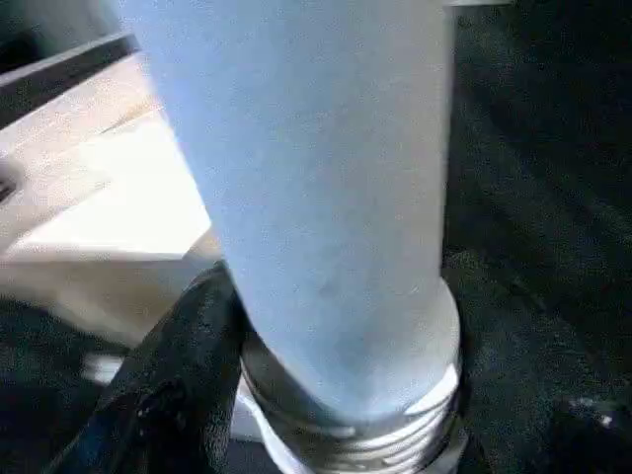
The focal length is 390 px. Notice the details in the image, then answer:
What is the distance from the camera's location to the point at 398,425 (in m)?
0.08

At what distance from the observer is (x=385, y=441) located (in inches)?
3.15

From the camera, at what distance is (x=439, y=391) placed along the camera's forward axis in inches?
3.06

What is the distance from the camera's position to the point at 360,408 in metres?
0.08

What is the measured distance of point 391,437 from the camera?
8.0 centimetres

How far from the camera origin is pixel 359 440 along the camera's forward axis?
80 millimetres

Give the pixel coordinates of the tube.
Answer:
(317, 198)
